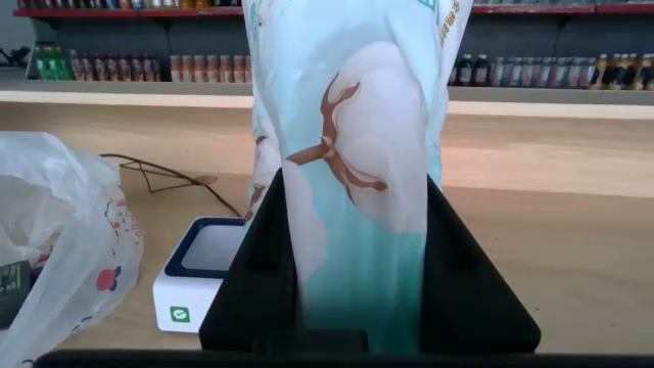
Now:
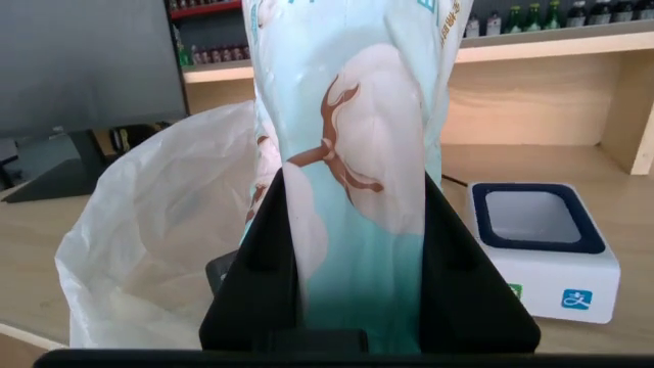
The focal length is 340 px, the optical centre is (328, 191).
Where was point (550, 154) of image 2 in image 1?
hidden
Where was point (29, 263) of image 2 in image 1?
out of view
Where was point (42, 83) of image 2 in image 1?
out of view
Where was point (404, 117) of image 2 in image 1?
moved
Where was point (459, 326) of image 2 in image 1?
on the gripper
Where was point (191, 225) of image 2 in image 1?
out of view
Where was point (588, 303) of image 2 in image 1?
hidden
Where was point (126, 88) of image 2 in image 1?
out of view
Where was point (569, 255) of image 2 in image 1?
[216, 281]
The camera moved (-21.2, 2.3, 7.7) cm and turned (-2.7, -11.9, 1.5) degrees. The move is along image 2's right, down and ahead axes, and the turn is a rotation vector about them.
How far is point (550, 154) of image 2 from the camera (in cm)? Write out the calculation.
Same point in image 1: hidden, so can't triangulate
Estimated depth ≈ 52.2 cm
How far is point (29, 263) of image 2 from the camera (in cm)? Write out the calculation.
Same point in image 1: out of view, so can't triangulate
Estimated depth ≈ 44.4 cm
